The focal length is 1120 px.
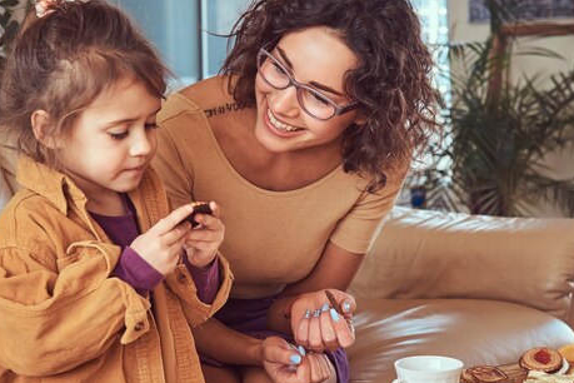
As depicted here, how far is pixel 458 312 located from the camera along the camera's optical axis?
8.89 feet

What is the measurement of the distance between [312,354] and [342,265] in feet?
1.00

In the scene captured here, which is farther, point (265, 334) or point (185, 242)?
point (265, 334)

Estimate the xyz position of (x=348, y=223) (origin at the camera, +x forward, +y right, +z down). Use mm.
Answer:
(2208, 121, 63)

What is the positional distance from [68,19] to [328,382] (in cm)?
84

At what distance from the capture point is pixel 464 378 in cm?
174

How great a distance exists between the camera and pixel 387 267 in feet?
9.84

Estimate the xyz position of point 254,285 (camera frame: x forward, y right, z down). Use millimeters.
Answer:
(2228, -65, 188)

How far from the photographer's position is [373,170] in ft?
7.08

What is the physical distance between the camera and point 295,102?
191cm

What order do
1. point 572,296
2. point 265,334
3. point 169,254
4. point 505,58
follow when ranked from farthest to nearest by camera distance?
point 505,58 > point 572,296 > point 265,334 > point 169,254

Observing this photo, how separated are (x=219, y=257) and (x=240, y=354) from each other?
0.28 m

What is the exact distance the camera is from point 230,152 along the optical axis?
7.06ft

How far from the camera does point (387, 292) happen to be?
119 inches

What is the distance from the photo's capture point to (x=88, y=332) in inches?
61.2

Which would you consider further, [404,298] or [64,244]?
[404,298]

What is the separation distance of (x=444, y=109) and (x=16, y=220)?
11.2ft

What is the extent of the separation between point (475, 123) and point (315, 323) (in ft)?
10.1

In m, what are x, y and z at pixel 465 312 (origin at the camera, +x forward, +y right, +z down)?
(2.71, 0.43, 0.29)

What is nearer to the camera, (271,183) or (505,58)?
(271,183)

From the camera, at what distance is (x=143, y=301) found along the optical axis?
156 cm

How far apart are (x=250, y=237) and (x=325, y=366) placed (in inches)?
12.6

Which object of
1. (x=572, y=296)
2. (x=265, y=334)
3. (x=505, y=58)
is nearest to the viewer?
(x=265, y=334)
